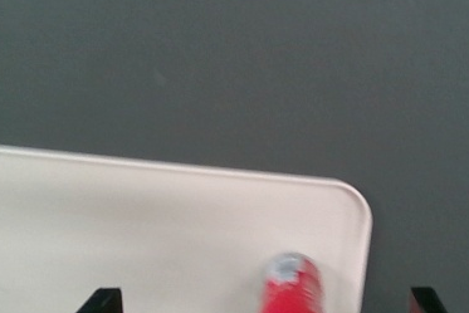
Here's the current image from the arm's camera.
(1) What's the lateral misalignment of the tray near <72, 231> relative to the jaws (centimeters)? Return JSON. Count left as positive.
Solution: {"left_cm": 17.3}
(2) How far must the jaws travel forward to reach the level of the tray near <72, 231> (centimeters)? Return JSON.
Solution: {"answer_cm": 23.7}
